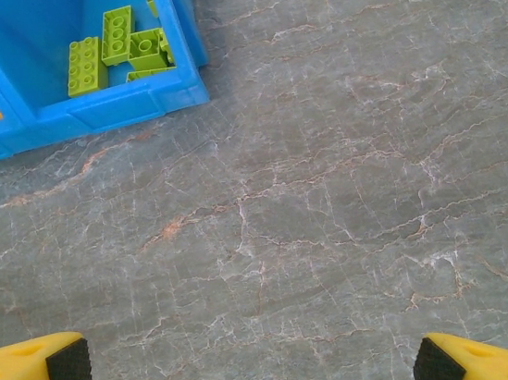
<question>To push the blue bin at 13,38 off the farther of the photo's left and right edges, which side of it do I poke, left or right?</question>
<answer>Left.</answer>
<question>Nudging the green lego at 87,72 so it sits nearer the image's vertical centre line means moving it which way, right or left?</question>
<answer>Right.</answer>
